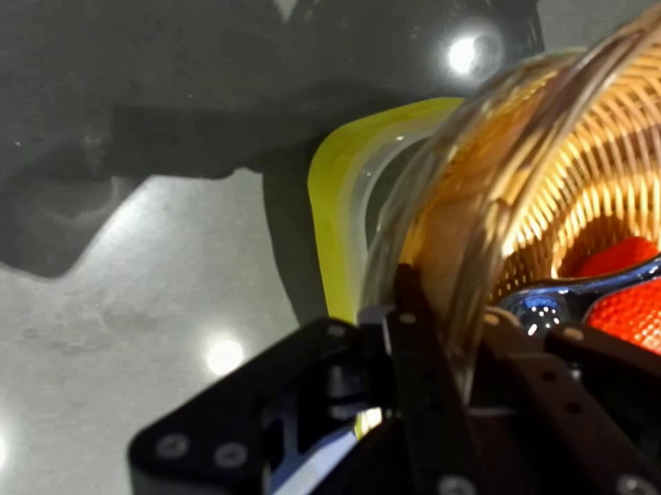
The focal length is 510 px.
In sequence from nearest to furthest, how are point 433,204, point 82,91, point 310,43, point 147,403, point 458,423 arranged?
point 458,423 → point 433,204 → point 82,91 → point 310,43 → point 147,403

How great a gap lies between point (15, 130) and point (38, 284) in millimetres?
64

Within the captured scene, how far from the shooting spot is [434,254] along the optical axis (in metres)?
0.133

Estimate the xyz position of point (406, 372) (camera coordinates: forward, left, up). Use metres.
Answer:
(0.098, -0.015, -0.024)

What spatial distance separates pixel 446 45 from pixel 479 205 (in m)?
0.170

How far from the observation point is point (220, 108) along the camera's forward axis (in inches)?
8.59

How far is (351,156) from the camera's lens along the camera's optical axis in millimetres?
207

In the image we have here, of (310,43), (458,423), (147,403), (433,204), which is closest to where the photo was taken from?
(458,423)

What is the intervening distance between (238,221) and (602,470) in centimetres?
19.3

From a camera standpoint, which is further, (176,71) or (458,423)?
(176,71)

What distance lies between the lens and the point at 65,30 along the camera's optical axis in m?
0.185

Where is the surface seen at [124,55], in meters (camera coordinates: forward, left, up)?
(0.196, 0.079, 0.074)

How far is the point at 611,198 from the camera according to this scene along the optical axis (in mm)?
202

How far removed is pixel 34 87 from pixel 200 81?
0.061 metres

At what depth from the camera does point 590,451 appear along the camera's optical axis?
0.076 m

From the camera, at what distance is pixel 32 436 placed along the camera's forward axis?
23.4 cm

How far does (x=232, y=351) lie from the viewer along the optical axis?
26.5 cm

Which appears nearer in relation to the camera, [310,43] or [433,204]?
[433,204]

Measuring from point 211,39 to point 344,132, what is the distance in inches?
2.73

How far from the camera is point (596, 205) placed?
0.670ft

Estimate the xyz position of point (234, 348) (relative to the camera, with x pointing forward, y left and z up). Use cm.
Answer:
(26.5, 5.0, -5.3)

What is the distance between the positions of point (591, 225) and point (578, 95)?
11.0cm

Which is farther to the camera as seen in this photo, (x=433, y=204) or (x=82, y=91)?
(x=82, y=91)
